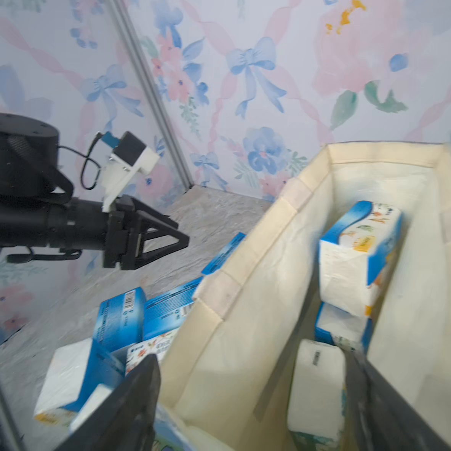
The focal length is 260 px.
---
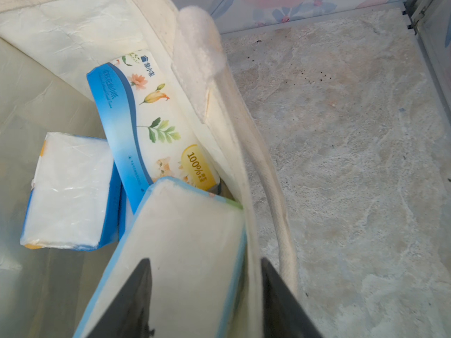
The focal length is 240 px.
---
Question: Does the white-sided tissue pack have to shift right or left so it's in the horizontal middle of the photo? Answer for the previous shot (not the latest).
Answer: left

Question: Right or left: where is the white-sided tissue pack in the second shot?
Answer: left

